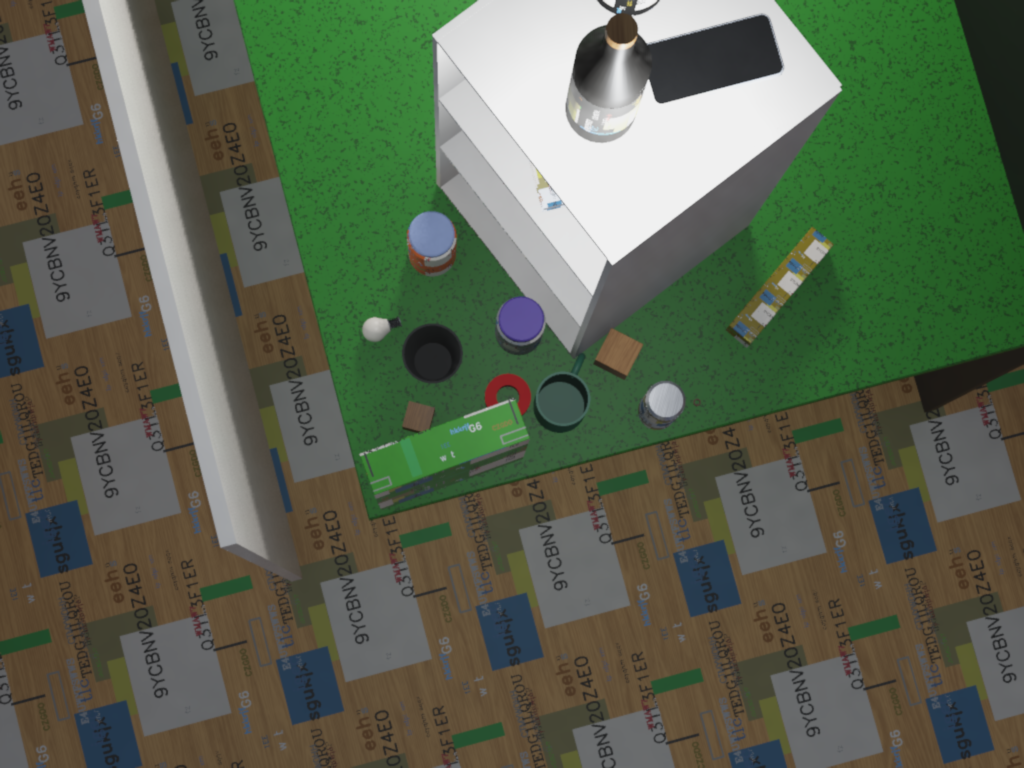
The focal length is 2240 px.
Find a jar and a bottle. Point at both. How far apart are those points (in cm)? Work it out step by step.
Jar: at (431, 243), depth ~ 295.6 cm
Bottle: at (608, 80), depth ~ 215.4 cm
Gap in the image plane ~ 22.6 cm
Depth gap = 295.6 - 215.4 = 80.2 cm
Total distance = sqrt(gap in the image plane**2 + depth gap**2) = sqrt(22.6**2 + 80.2**2) = 83.3 cm
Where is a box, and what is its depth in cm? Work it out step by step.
Position in the image: (779, 287)
Edge pixels: (736, 338), (822, 236)
Apparent span = sqrt((822 - 736)**2 + (338 - 236)**2) = 133 px
Physical span ~ 18.5 cm
Depth = focal length * physical span / apparent span = 2240 * 18.5 / 133 = 311.6 cm
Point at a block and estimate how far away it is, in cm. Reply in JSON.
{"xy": [418, 417], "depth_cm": 304.0}
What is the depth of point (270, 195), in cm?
400.0
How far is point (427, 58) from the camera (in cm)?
313.9
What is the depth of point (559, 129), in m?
2.36
